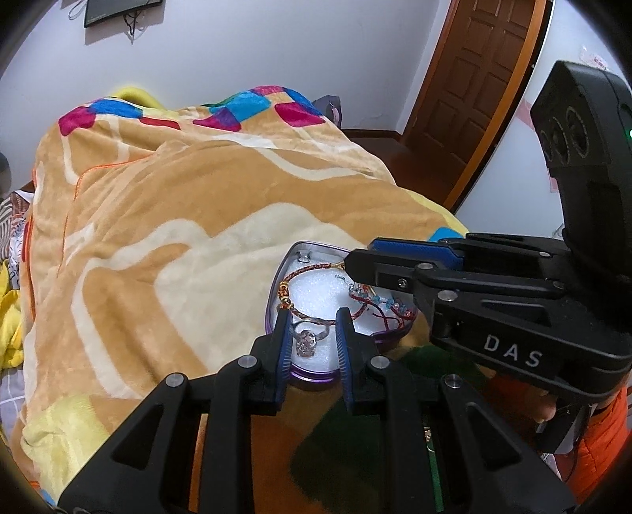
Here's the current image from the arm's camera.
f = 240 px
Is distance camera to the point at <303, 408> smaller than 300 millimetres?
Options: Yes | No
Answer:
Yes
Give me the direct distance from the point at <321, 408> to the point at <303, 408>.
Answer:
11 millimetres
Which one is more distant from the lens: the point at <208, 342> or the point at <373, 124>?
Options: the point at <373, 124> | the point at <208, 342>
Answer:
the point at <373, 124>
If you measured straight from the point at <356, 344> to the point at <373, 124> with a ruler, what would you get?
Options: 2091 millimetres | 4119 millimetres | 1061 millimetres | 8115 millimetres
Answer:
2091 millimetres
How far does the point at <321, 408> lie from the point of view of this shot?
Options: 272 millimetres | 129 millimetres
Answer:
129 millimetres
Which is farther out, the point at <356, 344> or the point at <489, 119>?
Options: the point at <489, 119> | the point at <356, 344>
Answer:
the point at <489, 119>
Where along the depth axis is the point at <316, 46>, counting from the camera?
Options: 2149 millimetres | 503 millimetres | 1040 millimetres
Answer:
1040 millimetres
how far the point at <316, 46> from the point at <489, 119>
Options: 2534 millimetres | 1246 millimetres | 613 millimetres | 301 millimetres
Answer:
1246 millimetres
